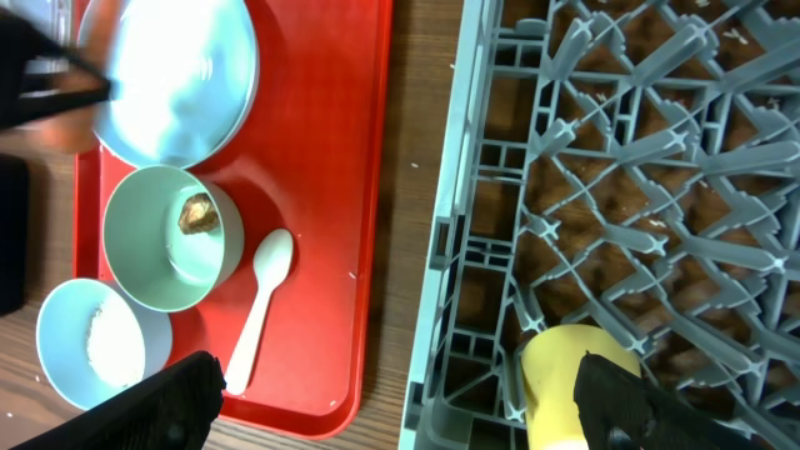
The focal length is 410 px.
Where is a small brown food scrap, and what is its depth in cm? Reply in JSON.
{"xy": [198, 220], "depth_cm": 33.0}
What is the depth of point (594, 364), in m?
0.09
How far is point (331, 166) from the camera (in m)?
0.34
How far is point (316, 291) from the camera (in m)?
0.34
